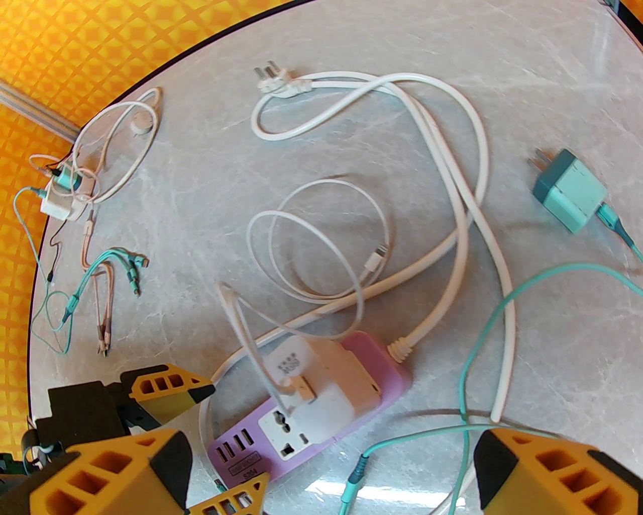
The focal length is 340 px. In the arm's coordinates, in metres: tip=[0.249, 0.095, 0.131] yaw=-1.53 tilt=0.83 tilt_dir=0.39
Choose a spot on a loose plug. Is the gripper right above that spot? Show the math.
Loose plug: pixel (274, 81)
Going straight down, the gripper lands at: (399, 403)
Error right in the picture ≈ -0.090 m
Error up in the picture ≈ 0.286 m
Picture right, in the arm's axes = (cos(yaw), sin(yaw)) = (cos(-1.53), sin(-1.53)) = (0.041, -0.999)
Picture up, in the arm's axes = (-sin(yaw), cos(yaw)) = (0.999, 0.041)
Move = error right · picture right + error up · picture up = -0.090 · (0.041, -0.999) + 0.286 · (0.999, 0.041) = (0.282, 0.102) m
New position = tip + move = (0.249, 0.095) + (0.282, 0.102) = (0.531, 0.197) m
Length of the move = √(0.282² + 0.102²) = 0.300 m
Lined up (within 0.02 m)? 0.300 ≥ 0.02, so no
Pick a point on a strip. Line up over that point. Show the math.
Strip: pixel (374, 362)
Going straight down, the gripper lands at: (399, 403)
Error right in the picture ≈ -0.010 m
Error up in the picture ≈ 0.027 m
Picture right, in the arm's axes = (cos(yaw), sin(yaw)) = (cos(-1.53), sin(-1.53)) = (0.041, -0.999)
Picture up, in the arm's axes = (-sin(yaw), cos(yaw)) = (0.999, 0.041)
Move = error right · picture right + error up · picture up = -0.010 · (0.041, -0.999) + 0.027 · (0.999, 0.041) = (0.027, 0.011) m
New position = tip + move = (0.249, 0.095) + (0.027, 0.011) = (0.276, 0.106) m
Length of the move = √(0.027² + 0.011²) = 0.029 m
Lined up to begin with (within 0.02 m)? 0.029 ≥ 0.02, so no
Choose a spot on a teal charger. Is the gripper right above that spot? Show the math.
Teal charger: pixel (570, 191)
Going straight down, the gripper lands at: (399, 403)
Error right in the picture ≈ 0.128 m
Error up in the picture ≈ 0.119 m
Picture right, in the arm's axes = (cos(yaw), sin(yaw)) = (cos(-1.53), sin(-1.53)) = (0.041, -0.999)
Picture up, in the arm's axes = (-sin(yaw), cos(yaw)) = (0.999, 0.041)
Move = error right · picture right + error up · picture up = 0.128 · (0.041, -0.999) + 0.119 · (0.999, 0.041) = (0.124, -0.123) m
New position = tip + move = (0.249, 0.095) + (0.124, -0.123) = (0.373, -0.028) m
Length of the move = √(0.124² + (-0.123)²) = 0.175 m
Lined up (within 0.02 m)? 0.175 ≥ 0.02, so no
